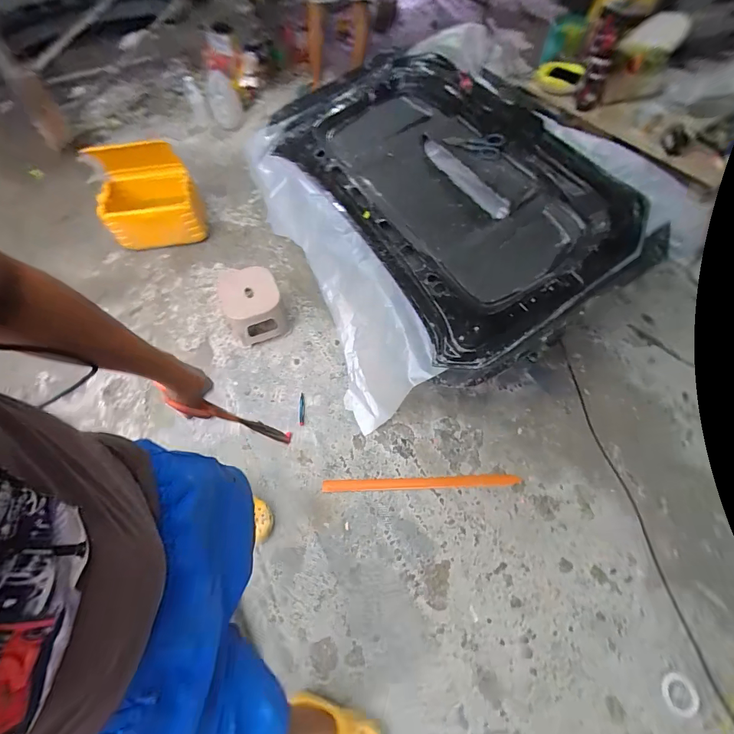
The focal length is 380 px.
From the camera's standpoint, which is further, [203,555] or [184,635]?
[203,555]

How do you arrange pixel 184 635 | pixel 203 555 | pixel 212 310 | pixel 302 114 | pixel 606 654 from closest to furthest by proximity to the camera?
pixel 184 635 < pixel 203 555 < pixel 606 654 < pixel 212 310 < pixel 302 114

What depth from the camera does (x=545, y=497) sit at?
4.236 feet

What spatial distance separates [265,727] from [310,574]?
0.667m

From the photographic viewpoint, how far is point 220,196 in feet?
6.697

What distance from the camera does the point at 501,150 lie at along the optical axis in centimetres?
161.4

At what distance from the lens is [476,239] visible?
156.2cm

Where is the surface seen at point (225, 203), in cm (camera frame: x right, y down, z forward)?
(-76.9, -88.4, 203.5)

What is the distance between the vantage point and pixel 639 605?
1132mm

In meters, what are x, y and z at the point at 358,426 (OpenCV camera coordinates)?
(-0.032, 0.227, 1.423)

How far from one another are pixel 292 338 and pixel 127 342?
3.763 ft

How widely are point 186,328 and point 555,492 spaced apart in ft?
5.336

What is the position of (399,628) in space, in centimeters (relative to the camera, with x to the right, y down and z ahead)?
(9.5, 77.0, 110.8)

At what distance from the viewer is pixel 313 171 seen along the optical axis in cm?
177.9

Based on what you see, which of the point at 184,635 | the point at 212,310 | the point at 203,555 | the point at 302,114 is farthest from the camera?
the point at 302,114

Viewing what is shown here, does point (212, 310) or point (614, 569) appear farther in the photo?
point (212, 310)

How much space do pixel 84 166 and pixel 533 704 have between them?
9.950 feet

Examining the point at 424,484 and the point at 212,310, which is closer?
the point at 424,484

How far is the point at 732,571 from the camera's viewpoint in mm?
1143

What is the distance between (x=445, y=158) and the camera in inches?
69.67

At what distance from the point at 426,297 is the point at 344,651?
1.148 m

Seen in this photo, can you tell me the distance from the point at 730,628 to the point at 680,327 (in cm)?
112.2

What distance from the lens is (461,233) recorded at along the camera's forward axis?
1.564 m
